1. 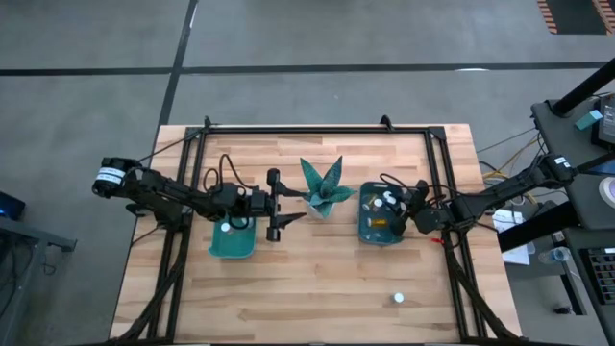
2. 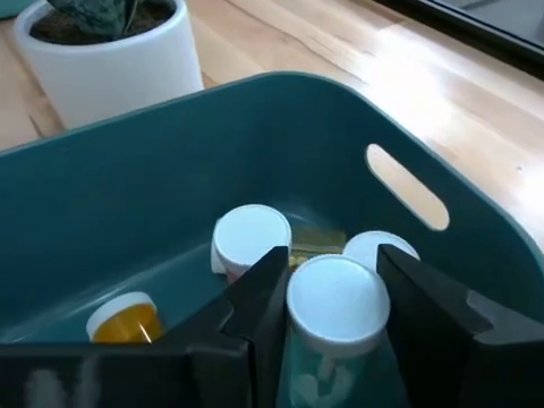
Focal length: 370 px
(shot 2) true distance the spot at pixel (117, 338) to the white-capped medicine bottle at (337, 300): 0.10 metres.
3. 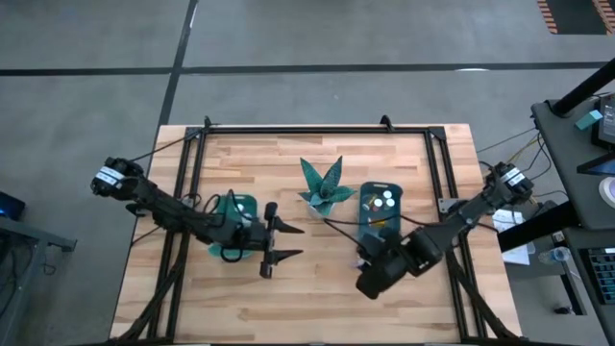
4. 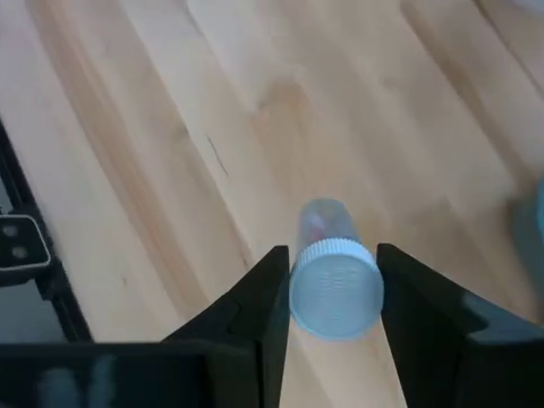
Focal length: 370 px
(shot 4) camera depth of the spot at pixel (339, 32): 0.26 metres.
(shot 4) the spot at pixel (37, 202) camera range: 0.32 metres.
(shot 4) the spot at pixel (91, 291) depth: 0.30 metres.
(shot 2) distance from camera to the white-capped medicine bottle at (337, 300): 0.09 metres.
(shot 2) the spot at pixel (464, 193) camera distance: 0.12 metres.
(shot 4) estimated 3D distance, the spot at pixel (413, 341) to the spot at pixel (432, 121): 0.20 metres.
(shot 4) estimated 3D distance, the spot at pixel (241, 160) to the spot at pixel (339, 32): 0.12 metres.
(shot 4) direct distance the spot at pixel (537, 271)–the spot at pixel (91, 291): 0.32 metres.
